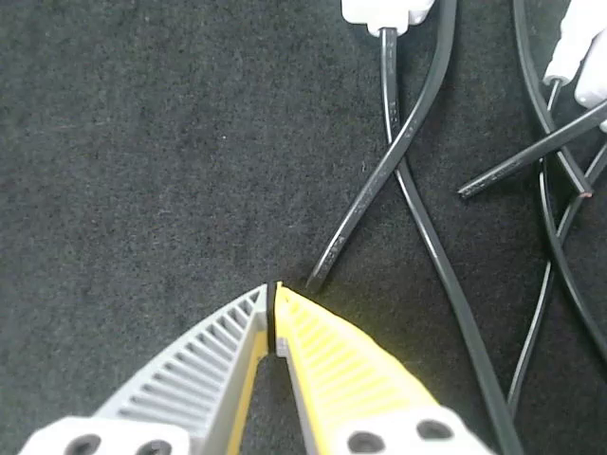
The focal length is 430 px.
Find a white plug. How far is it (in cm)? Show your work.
Location: (384, 19)
Opposite edges: (344, 18), (425, 18)
Apparent size = 425 − 344 = 81 px
Physical size ≈ 2.5 cm
Distance from the camera = focal length × physical size / apparent size = 430 × 2.5 / 81 = 13.3 cm
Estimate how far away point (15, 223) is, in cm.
14.2
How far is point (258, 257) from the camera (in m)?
0.139
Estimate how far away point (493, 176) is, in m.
0.137
